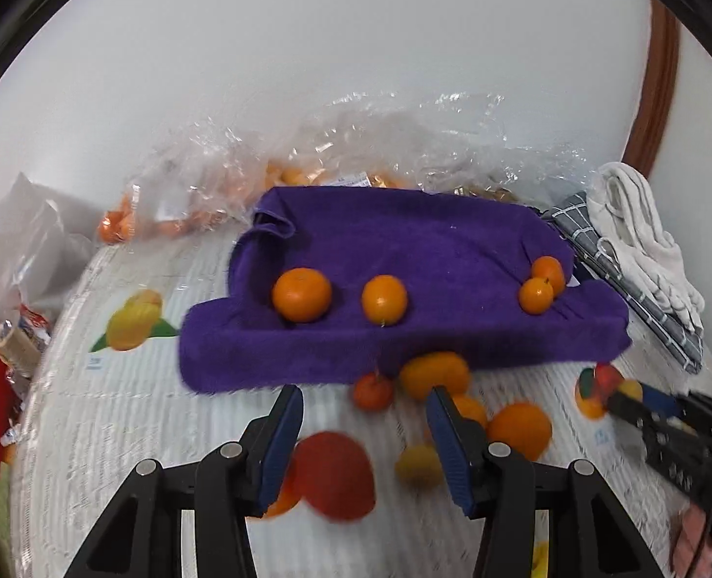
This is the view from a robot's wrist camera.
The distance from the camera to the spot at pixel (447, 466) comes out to 8.0 cm.
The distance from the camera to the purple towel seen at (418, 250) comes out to 28.9 cm.
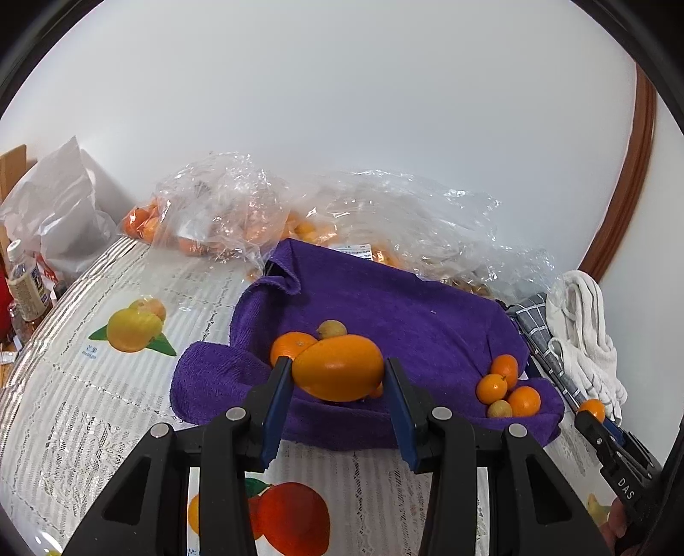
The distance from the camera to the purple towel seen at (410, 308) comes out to 32.2 cm.
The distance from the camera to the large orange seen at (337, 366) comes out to 10.5 cm.
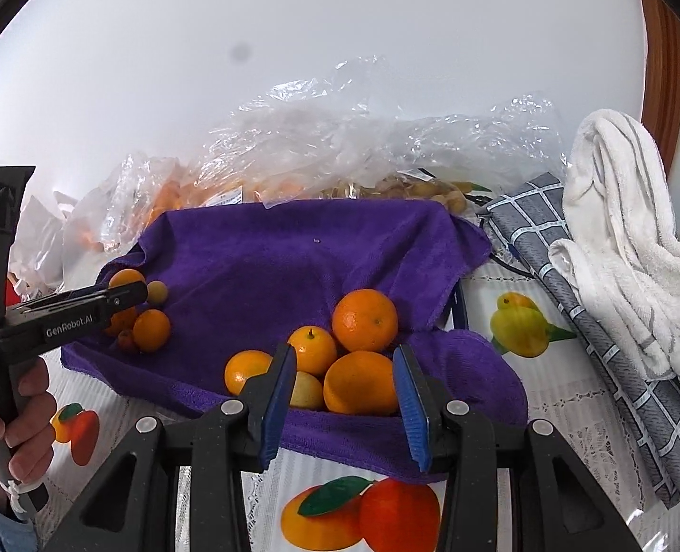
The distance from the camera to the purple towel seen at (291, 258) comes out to 26.8 cm.
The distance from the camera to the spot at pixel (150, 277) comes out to 27.5 cm.
